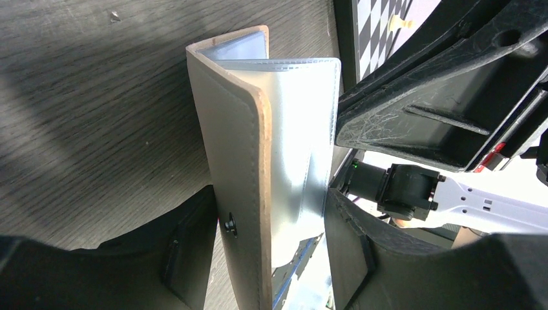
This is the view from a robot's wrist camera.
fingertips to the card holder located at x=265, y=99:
8 cm
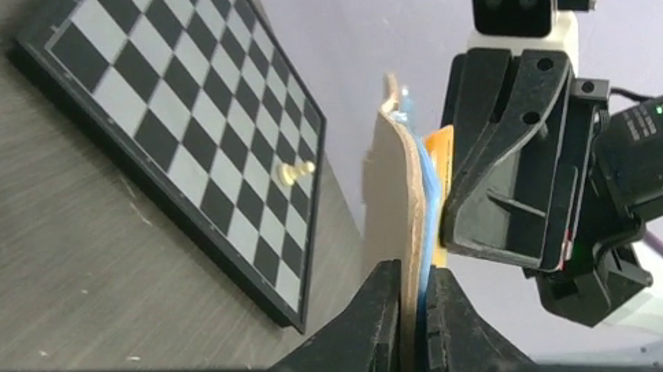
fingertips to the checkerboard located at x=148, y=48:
36 cm
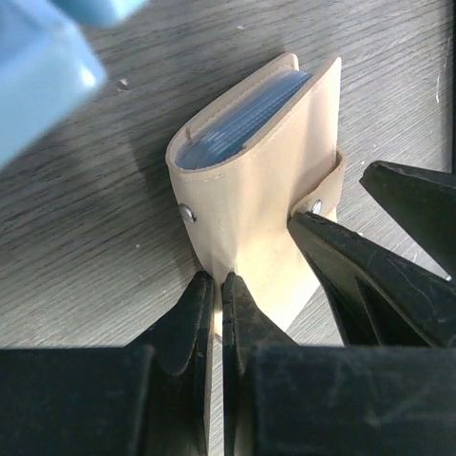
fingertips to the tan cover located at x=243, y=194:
4 cm
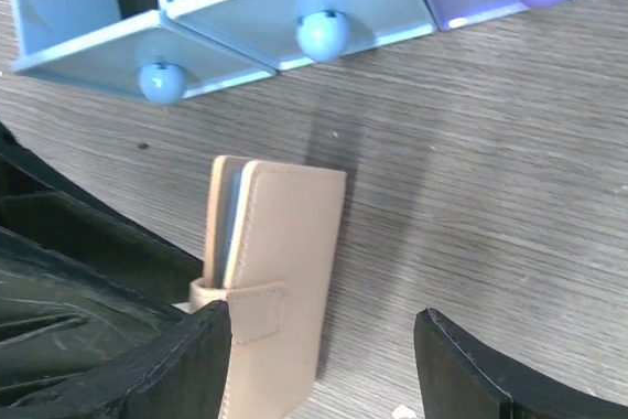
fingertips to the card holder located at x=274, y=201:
4 cm
